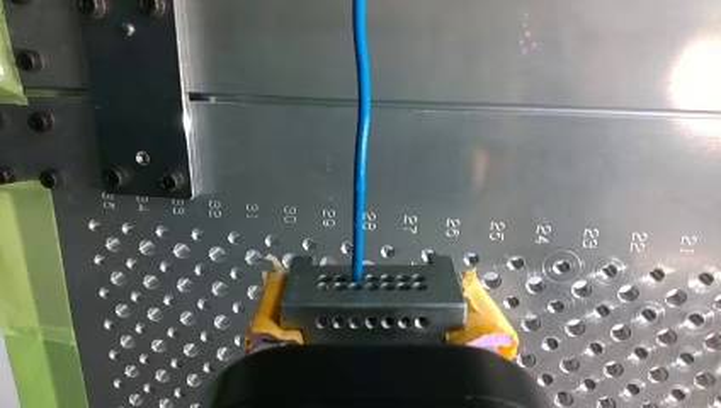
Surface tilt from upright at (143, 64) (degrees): 89
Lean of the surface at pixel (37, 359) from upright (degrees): 89
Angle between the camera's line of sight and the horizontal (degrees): 70
